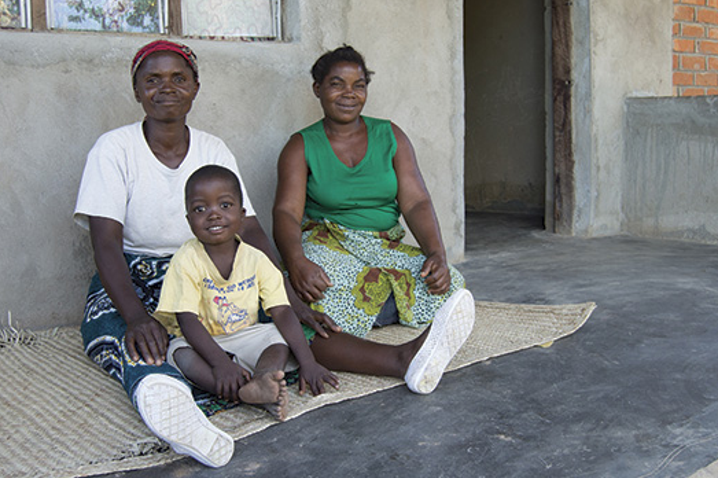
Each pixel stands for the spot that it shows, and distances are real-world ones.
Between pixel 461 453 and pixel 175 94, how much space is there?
4.97ft

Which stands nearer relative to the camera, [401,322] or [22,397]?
[22,397]

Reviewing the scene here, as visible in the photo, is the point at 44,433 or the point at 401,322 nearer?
the point at 44,433

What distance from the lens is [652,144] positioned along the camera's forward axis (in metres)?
4.96

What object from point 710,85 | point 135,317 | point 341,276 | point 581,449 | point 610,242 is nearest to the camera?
point 581,449

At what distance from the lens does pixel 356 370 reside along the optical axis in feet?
7.71

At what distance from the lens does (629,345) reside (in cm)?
264

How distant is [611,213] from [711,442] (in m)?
3.52

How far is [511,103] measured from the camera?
6730 millimetres

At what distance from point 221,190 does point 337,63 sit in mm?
966

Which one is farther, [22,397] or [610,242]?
[610,242]

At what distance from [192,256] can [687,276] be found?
2.72 m

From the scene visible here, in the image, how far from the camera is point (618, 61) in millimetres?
5001

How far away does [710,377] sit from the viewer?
2.29m

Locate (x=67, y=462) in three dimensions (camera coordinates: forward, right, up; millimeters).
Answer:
(1767, -725, -556)

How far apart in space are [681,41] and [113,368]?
4928 mm

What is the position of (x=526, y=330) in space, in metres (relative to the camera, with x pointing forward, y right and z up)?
(2.85, 0.67, -0.36)

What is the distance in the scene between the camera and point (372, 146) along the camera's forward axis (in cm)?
294

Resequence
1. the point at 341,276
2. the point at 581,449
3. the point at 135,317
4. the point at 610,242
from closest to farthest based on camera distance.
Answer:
the point at 581,449
the point at 135,317
the point at 341,276
the point at 610,242

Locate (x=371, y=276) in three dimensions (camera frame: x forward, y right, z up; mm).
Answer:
(2699, 47, -143)

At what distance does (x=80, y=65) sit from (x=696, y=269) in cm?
327

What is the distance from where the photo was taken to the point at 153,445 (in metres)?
1.84

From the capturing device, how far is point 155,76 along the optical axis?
7.96ft
